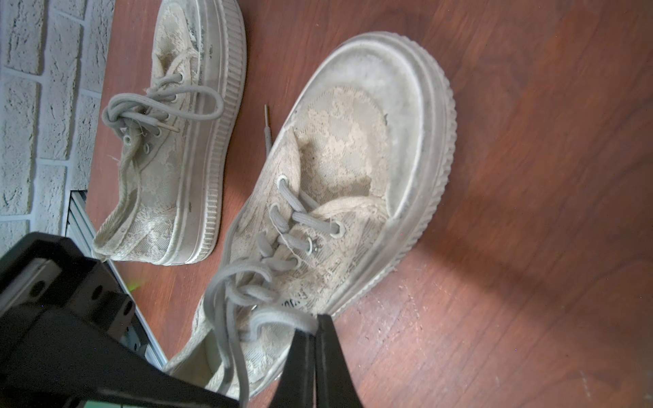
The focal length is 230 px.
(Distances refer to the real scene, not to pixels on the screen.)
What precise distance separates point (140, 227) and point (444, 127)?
0.753 feet

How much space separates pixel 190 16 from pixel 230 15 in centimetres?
3.1

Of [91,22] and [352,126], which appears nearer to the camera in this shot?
[352,126]

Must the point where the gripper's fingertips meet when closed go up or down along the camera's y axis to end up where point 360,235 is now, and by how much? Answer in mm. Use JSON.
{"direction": "up", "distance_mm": 36}

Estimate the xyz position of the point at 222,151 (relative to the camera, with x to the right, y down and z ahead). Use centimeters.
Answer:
(-8.8, -4.3, 21.8)

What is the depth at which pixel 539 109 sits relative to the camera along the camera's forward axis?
4.26 inches

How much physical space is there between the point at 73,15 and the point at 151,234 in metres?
0.49

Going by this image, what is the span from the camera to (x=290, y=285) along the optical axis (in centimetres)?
12.3

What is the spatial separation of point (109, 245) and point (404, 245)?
22.1 cm

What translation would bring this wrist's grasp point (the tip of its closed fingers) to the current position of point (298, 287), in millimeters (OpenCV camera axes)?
(-9, -8, 25)

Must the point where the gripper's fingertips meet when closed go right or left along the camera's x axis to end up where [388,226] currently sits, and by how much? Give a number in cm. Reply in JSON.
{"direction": "right", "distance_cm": 3.2}

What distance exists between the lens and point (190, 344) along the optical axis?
145mm

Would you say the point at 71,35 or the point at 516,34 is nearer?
the point at 516,34

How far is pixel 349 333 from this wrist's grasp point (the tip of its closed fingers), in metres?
0.08

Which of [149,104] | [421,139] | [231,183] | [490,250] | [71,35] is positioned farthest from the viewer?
[71,35]

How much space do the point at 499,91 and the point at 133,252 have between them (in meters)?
0.28

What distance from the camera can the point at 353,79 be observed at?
0.11 meters

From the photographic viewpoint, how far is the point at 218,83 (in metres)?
0.19

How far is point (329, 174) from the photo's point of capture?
0.403ft

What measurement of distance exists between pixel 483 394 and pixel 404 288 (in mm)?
61

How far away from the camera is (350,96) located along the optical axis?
0.11 metres

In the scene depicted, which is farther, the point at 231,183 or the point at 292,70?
the point at 231,183

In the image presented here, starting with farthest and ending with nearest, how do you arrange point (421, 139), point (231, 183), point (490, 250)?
1. point (231, 183)
2. point (490, 250)
3. point (421, 139)

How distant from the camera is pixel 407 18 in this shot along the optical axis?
13.6cm

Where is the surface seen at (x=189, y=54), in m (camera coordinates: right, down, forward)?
(-0.101, -0.110, 0.184)

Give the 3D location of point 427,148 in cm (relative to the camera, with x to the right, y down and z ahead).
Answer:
(4.6, -2.0, 9.5)

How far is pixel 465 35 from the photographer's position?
122 millimetres
